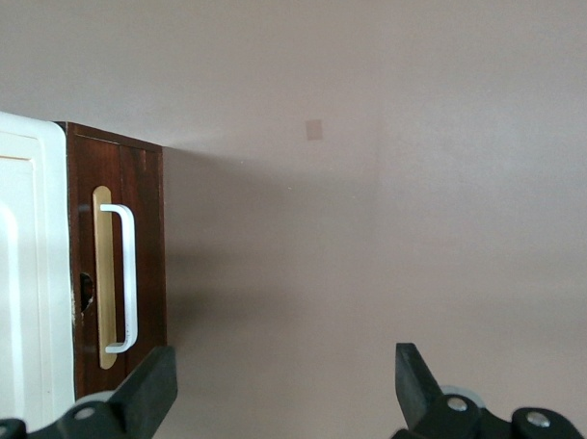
(1) The handle at (130, 277) sits on which side of the fingers, left or right? Format: JSON
Solution: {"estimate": "left"}
